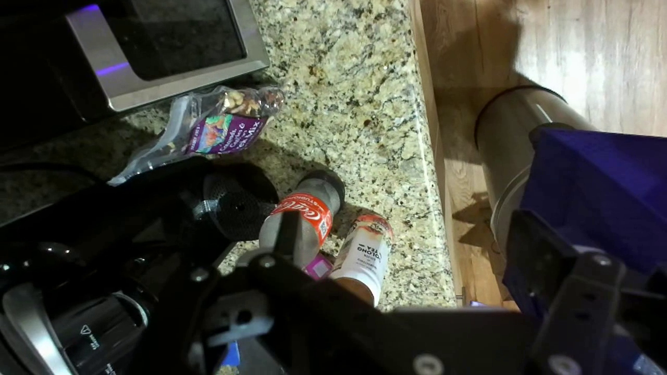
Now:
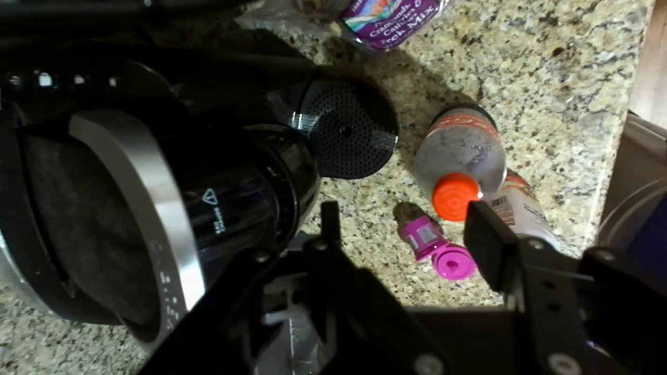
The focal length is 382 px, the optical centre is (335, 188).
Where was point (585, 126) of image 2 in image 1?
[405, 170]
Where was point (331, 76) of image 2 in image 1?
[219, 166]
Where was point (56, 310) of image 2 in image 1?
out of view
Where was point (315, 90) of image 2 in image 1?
[209, 183]
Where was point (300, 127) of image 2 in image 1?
[207, 209]
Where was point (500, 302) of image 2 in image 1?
[398, 305]
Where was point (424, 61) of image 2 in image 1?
[281, 144]
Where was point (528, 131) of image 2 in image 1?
[369, 180]
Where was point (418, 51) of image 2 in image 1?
[275, 138]
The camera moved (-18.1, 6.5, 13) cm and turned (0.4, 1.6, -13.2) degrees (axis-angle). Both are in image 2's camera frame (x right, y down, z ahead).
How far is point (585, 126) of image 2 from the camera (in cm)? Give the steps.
Same point in image 1: (405, 170)
Lens distortion: small
Without the rotation = (405, 170) rotated by (-0.4, -1.6, 13.2) degrees = (396, 188)
Disparity in x = 396 - 585 = -189 px
Pixels from centre = 396 - 335 = 61 px
Depth = (focal length * move right - pixels from centre * move ahead) / disparity = (382 * (-18.1) - 61 * 13) / (-189) = (-6914.2 - 793) / (-189) = -7707.2 / (-189) = 40.8 cm
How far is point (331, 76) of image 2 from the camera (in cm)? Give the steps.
Same point in image 1: (219, 166)
Lens distortion: small
Without the rotation = (219, 166) rotated by (-0.4, -1.6, 13.2) degrees = (215, 141)
Disparity in x = 215 - 331 = -116 px
Pixels from centre = 215 - 335 = -120 px
Depth = (focal length * move right - pixels from centre * move ahead) / disparity = (382 * (-18.1) - (-120) * 13) / (-116) = (-6914.2 - (-1560)) / (-116) = -5354.2 / (-116) = 46.2 cm
